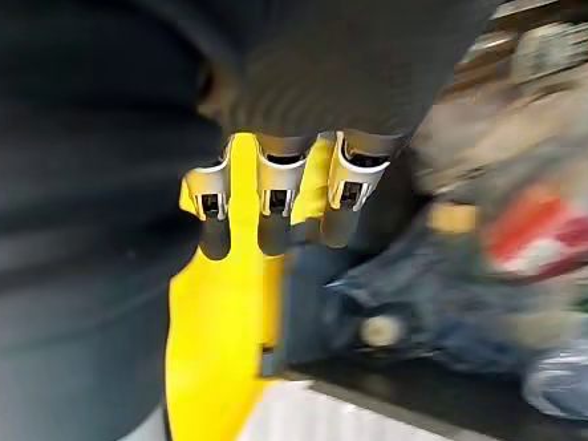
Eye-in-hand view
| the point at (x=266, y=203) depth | 15.8 centimetres. |
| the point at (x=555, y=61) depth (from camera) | 34.6 centimetres. |
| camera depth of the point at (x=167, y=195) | 6.0 centimetres. |
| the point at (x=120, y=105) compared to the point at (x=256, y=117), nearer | The point at (x=120, y=105). |
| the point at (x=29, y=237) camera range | 4.5 centimetres. |
